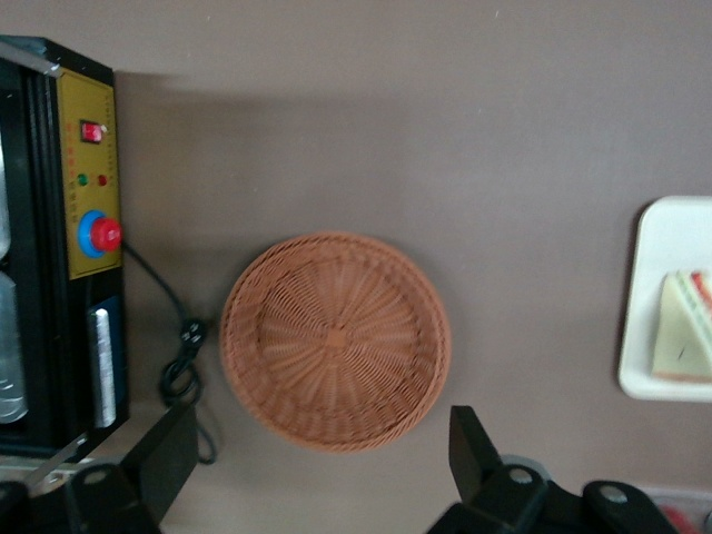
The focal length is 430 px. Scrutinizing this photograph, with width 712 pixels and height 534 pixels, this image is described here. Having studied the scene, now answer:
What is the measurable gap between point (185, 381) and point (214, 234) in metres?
0.221

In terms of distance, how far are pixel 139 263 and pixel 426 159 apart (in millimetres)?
416

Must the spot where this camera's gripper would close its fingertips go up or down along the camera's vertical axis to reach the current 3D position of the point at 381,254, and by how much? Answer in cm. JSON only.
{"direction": "up", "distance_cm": 7.5}

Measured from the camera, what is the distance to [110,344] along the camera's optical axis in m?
0.527

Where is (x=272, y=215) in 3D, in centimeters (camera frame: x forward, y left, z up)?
(57.5, 11.6, 7.7)

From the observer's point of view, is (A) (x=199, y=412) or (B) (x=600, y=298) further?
(A) (x=199, y=412)

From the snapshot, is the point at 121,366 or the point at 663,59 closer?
the point at 663,59

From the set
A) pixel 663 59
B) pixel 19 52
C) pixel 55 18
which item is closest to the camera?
pixel 19 52

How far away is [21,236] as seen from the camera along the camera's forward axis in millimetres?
456

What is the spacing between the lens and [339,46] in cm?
53.2

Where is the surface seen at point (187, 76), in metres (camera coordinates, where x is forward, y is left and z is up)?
(0.550, 0.220, 0.253)

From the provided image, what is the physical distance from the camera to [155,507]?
11.8 centimetres

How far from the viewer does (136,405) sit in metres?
0.641

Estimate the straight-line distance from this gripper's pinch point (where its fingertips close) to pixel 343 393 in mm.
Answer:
450

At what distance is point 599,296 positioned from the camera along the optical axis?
56.7 centimetres

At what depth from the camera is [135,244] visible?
1.950 feet

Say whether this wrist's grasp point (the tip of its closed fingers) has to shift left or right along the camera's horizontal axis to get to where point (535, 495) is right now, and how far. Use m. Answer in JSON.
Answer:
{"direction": "right", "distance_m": 0.052}

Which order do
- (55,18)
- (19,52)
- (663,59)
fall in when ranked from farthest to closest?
(55,18) → (663,59) → (19,52)

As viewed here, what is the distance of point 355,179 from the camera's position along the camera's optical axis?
559 mm

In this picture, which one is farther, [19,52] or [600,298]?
[600,298]

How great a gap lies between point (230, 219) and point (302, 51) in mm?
232

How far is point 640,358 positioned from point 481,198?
1.003 feet

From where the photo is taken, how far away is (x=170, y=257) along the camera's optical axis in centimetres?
59.4

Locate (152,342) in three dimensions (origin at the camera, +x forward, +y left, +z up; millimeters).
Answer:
(620, 297, -100)

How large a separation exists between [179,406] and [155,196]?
511mm

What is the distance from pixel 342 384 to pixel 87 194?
0.396 m

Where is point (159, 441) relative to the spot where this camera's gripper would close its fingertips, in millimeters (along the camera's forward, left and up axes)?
(-43, 44, 5)
